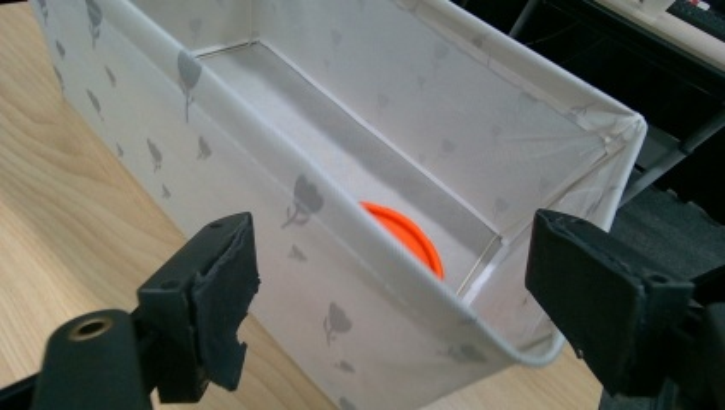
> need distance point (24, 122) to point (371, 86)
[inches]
Best guess: 14.4in.
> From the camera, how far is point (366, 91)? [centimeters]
47.4cm from the camera.
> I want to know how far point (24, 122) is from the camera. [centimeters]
Maybe 36.4cm.
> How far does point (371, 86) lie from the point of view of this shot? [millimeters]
The camera is 465mm from point (371, 86).
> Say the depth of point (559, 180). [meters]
That's 0.368m.
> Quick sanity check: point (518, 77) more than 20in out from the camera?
no
